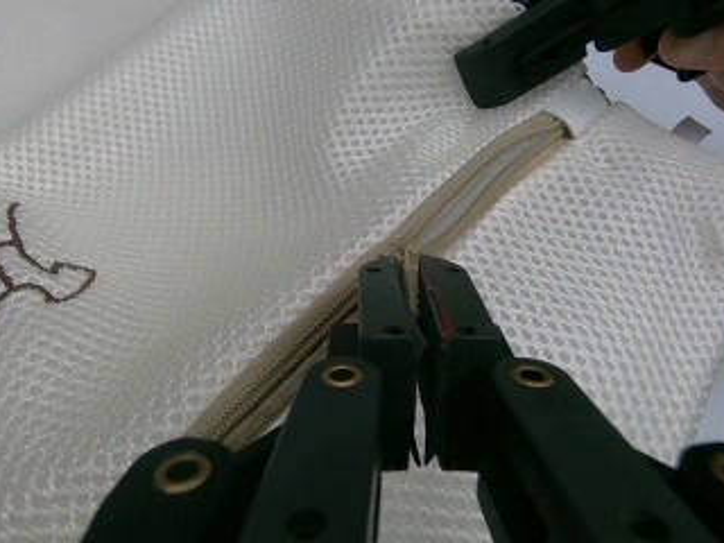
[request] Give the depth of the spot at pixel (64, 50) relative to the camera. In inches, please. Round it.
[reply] Along the camera's viewing axis, the spot at pixel (64, 50) is 11 inches out.
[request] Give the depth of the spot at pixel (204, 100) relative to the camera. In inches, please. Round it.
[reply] Along the camera's viewing axis, the spot at pixel (204, 100) is 10 inches out.
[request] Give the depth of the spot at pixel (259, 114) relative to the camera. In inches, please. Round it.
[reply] Along the camera's viewing axis, the spot at pixel (259, 114) is 9 inches out.
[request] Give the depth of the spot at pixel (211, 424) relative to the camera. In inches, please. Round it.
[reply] Along the camera's viewing axis, the spot at pixel (211, 424) is 5 inches out.
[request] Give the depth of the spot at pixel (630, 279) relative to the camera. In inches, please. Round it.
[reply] Along the camera's viewing axis, the spot at pixel (630, 279) is 6 inches out.
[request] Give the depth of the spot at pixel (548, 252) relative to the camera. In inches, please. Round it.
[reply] Along the camera's viewing axis, the spot at pixel (548, 252) is 6 inches out.
